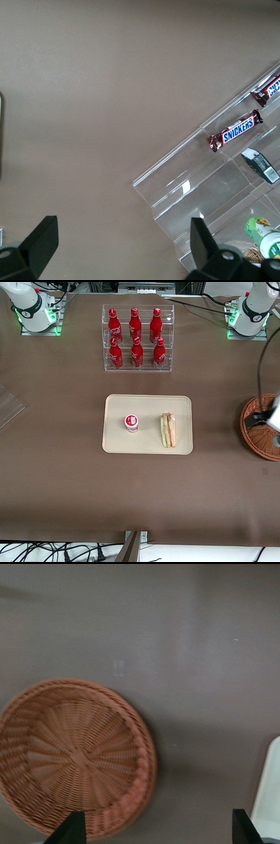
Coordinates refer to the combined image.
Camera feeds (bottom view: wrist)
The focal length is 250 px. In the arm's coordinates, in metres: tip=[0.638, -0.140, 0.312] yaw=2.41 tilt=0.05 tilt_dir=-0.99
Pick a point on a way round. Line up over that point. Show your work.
Way round: at (74, 758)
Going straight down, the gripper lands at: (176, 724)
Gap right in the image ≈ -0.196 m
Gap up in the image ≈ -0.060 m
Image right, in the arm's axes = (cos(yaw), sin(yaw)) = (cos(2.41), sin(2.41)) = (-0.744, 0.668)
Image up, in the arm's axes = (-sin(yaw), cos(yaw)) = (-0.668, -0.744)
Move = gap right × image right + gap up × image up = -0.196 × (-0.744, 0.668) + (-0.060) × (-0.668, -0.744) = (0.186, -0.086) m
Target = tip + move = (0.638, -0.140) + (0.186, -0.086) = (0.824, -0.226) m
Distance to move = √(0.186² + (-0.086)²) = 0.205 m
Already lined up (within 0.02 m)? 0.205 ≥ 0.02, so no
